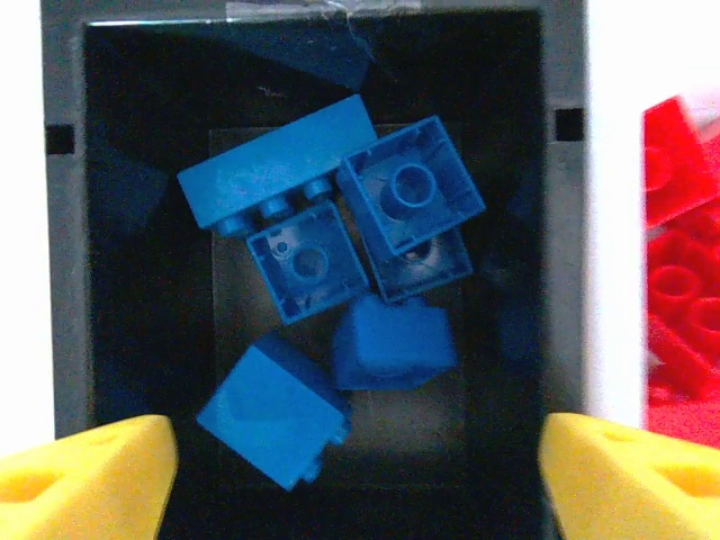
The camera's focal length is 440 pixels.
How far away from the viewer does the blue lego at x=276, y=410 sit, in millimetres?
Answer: 142 millimetres
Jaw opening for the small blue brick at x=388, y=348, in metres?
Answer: 0.028 metres
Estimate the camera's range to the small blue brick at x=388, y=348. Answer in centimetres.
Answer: 14.2 centimetres
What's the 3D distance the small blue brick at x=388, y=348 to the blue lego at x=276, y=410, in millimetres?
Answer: 41 millimetres
